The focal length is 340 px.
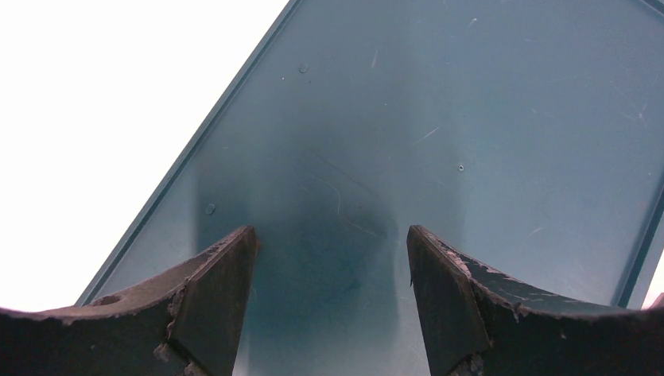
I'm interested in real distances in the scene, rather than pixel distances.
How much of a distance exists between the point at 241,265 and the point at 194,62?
0.120m

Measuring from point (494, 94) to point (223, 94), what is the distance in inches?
6.17

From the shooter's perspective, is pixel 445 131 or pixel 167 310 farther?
pixel 445 131

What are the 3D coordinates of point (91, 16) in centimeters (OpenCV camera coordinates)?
(-12.8, -9.1, 18.2)

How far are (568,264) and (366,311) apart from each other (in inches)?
4.79

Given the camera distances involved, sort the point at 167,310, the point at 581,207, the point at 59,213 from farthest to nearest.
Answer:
the point at 581,207
the point at 59,213
the point at 167,310

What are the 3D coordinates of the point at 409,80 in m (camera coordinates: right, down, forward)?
(0.045, -0.062, 0.199)

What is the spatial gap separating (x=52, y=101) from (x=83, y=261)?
3.27 inches

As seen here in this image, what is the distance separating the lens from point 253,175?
0.179 meters

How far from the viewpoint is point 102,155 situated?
173 millimetres

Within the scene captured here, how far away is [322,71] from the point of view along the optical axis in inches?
7.57

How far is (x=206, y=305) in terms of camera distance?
9.2 centimetres

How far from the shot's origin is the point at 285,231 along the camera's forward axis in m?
0.176

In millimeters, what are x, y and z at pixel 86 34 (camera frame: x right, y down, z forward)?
(-129, -81, 181)

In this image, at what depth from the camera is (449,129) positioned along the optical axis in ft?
0.649

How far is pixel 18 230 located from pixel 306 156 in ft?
0.466

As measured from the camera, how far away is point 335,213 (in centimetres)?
18.2

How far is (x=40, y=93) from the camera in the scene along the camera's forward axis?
174 millimetres

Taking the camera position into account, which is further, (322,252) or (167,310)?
(322,252)

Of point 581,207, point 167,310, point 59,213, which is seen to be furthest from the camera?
point 581,207

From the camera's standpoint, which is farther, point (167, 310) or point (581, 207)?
point (581, 207)

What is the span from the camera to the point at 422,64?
0.202m

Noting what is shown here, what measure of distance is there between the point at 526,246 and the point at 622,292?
0.065 meters
